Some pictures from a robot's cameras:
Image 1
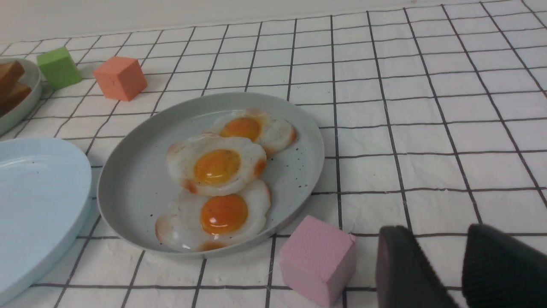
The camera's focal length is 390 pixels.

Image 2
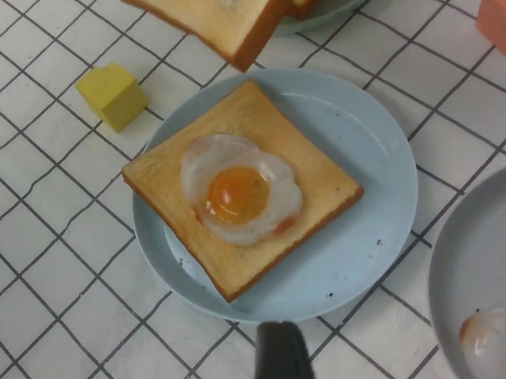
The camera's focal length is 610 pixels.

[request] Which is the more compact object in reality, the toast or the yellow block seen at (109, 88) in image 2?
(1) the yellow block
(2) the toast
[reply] (1)
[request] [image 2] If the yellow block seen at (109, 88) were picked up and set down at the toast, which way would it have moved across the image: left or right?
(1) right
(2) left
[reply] (1)
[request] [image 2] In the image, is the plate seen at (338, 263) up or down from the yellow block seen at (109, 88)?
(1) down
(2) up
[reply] (1)
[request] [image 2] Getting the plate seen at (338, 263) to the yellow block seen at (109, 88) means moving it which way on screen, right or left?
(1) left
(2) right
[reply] (1)
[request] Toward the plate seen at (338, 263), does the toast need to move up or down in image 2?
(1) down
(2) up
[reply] (1)
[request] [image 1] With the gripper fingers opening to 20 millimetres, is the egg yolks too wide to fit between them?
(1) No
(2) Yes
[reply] (2)
